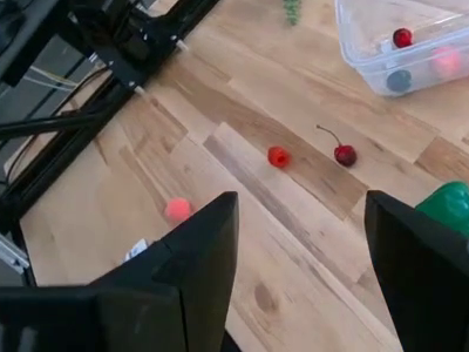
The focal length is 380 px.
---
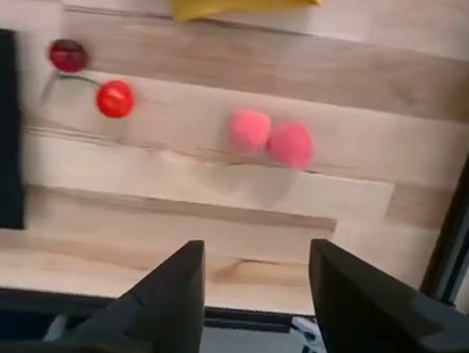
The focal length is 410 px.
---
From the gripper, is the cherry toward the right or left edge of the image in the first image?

right

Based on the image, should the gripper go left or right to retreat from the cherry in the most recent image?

right

